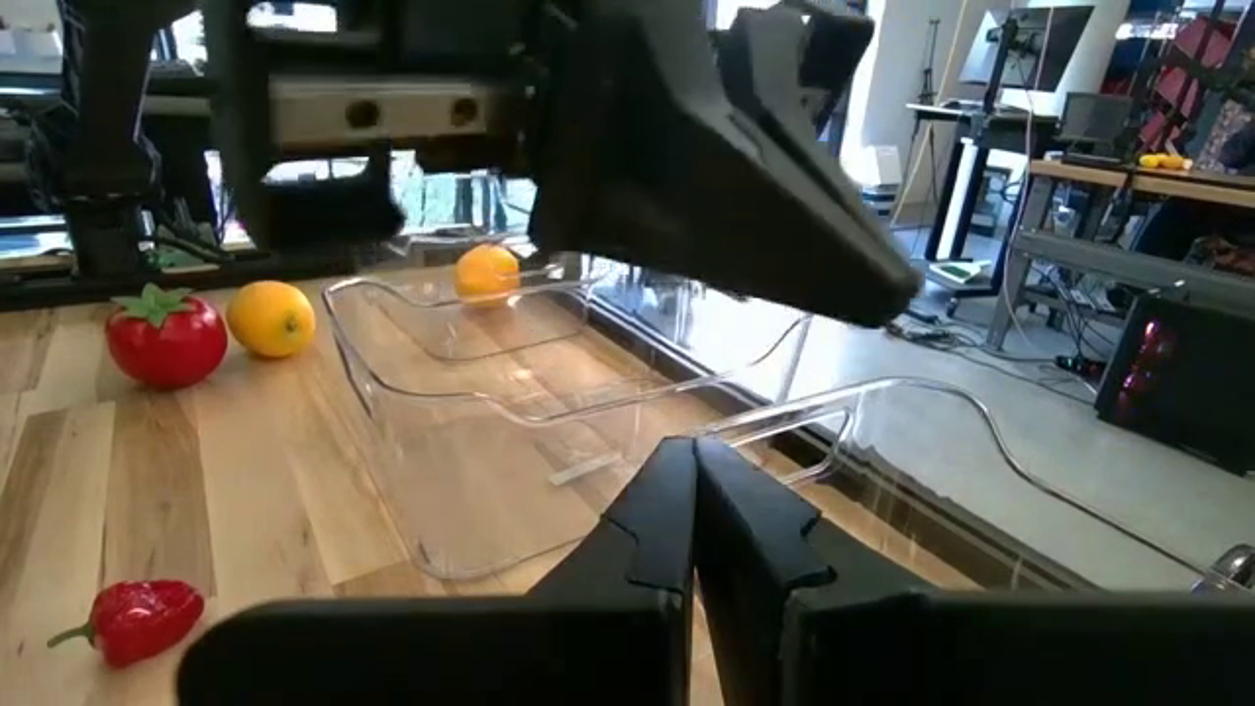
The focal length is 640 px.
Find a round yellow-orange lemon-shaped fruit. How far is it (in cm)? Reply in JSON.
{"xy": [271, 324], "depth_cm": 48.2}
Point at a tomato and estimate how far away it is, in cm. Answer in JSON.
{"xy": [163, 332], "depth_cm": 42.2}
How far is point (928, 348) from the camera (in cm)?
304.1
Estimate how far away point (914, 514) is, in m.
0.35
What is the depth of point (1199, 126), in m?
2.58
